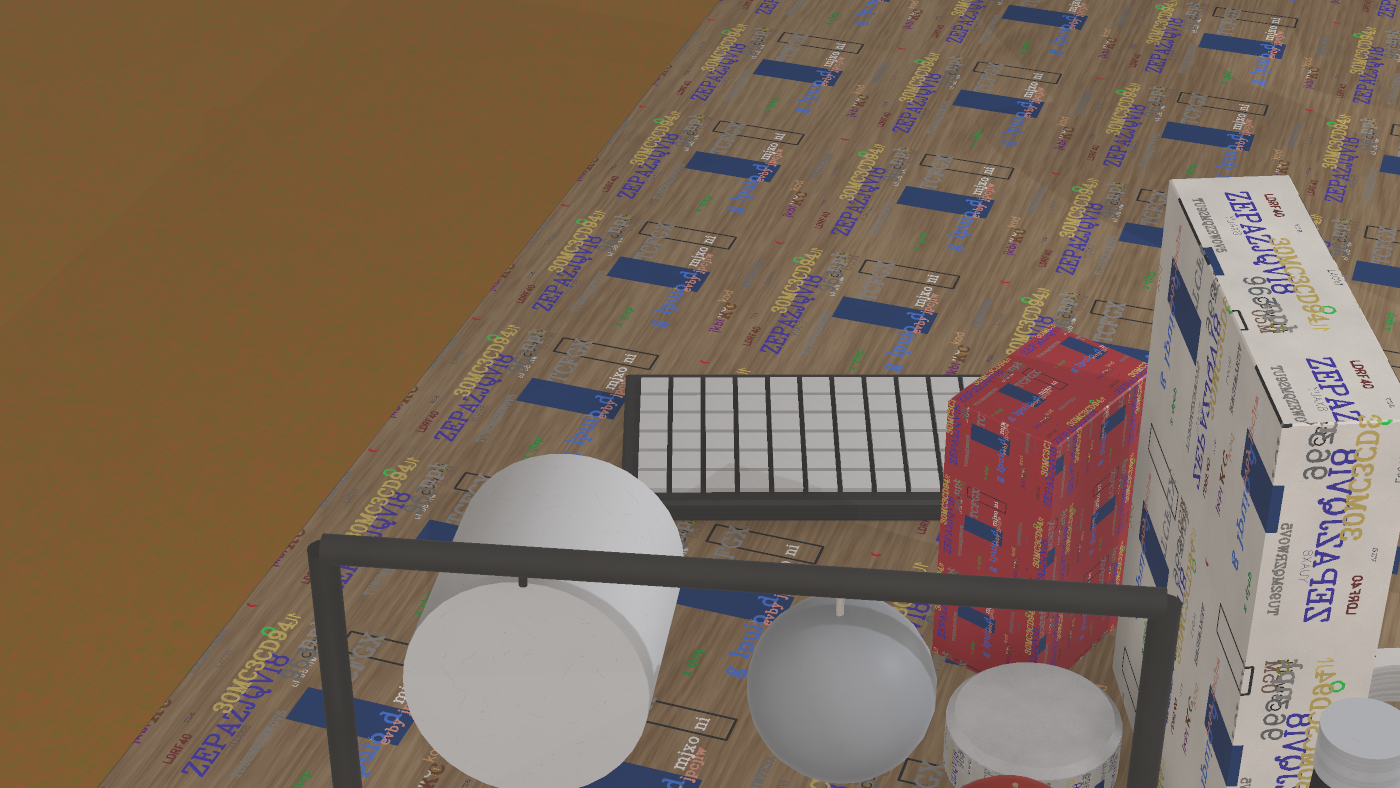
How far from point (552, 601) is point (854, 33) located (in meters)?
1.110

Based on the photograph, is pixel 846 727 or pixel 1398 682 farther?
pixel 1398 682

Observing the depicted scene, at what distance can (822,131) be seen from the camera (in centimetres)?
179.5

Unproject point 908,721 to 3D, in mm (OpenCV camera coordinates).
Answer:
(71, 112, 870)

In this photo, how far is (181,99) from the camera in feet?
10.606

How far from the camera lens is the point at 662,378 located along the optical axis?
4.932 ft

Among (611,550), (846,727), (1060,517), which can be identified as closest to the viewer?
(846,727)

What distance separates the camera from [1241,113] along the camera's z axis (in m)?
1.817

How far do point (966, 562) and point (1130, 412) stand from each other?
111 mm

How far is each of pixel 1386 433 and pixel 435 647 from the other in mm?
381

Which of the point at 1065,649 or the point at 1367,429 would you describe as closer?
the point at 1367,429

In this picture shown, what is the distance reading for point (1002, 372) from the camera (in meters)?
1.252

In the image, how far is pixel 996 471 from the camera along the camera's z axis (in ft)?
4.044

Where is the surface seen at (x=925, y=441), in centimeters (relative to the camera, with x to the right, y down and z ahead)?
(12.8, 2.7, 144.9)

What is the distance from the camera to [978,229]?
5.517ft

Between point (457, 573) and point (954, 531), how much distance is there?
423 mm

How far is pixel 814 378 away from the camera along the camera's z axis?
1.503 m

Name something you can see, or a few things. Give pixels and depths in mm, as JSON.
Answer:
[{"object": "box", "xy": [1038, 493], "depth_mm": 1221}, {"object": "can", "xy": [1032, 728], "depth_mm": 1219}]
